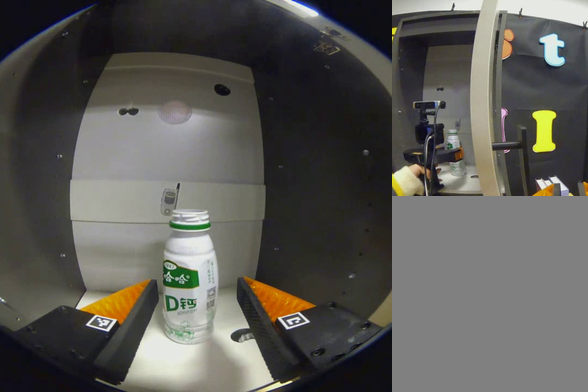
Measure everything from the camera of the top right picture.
> closer one? point (450,59) / point (579,134)
I'd say point (450,59).
> Could you check if point (445,96) is closer to the camera than 0.9 m?
Yes
> From this vantage point, how far off is point (528,87)?
Maybe 0.960 m.
> what depth is point (555,29) at
That's 1.006 m.
> Work out how far point (539,169) is from the camera's viewpoint.
0.914 m from the camera.
> depth from camera for point (467,162)
Somewhere near 0.559 m.
